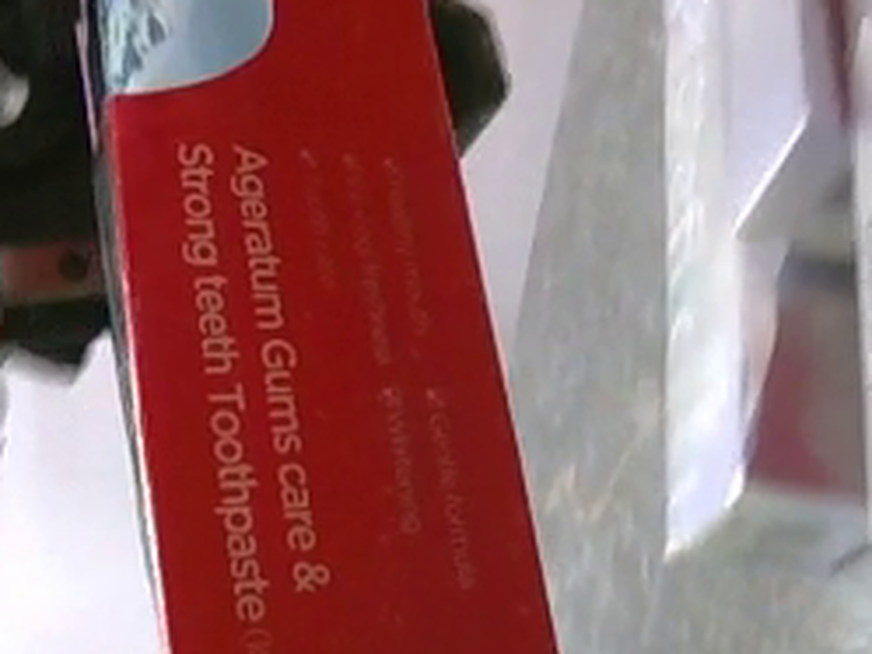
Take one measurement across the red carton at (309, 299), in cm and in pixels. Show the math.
Physical size ≈ 3.7 cm
Endpoints: (120, 329), (477, 274)
Size in pixels = √((477 − 120)² + (329 − 274)²) = 361 px
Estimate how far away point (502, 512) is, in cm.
13.4
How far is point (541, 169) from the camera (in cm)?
69.8
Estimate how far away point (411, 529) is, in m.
0.132
